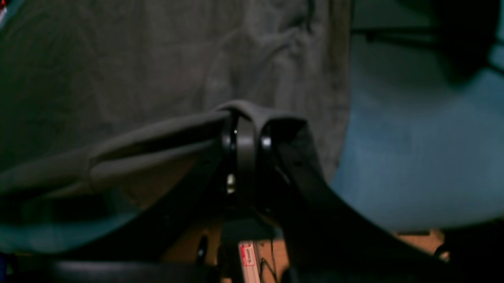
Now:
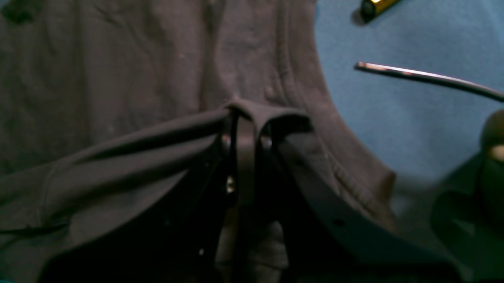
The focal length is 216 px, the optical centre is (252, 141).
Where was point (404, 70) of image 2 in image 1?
out of view
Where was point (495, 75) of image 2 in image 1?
out of view
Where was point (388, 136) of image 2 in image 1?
out of view
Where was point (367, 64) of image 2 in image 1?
out of view
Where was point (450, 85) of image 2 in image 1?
out of view
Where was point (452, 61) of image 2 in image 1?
out of view
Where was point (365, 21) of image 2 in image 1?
out of view
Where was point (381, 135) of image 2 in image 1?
out of view
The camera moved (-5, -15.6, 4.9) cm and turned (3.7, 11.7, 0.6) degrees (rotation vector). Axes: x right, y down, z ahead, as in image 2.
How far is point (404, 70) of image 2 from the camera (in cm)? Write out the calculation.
Same point in image 1: out of view, so can't triangulate
Depth by eye ≈ 14.7 cm
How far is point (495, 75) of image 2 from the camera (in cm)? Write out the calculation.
Same point in image 1: out of view, so can't triangulate
Depth by eye ≈ 13.8 cm
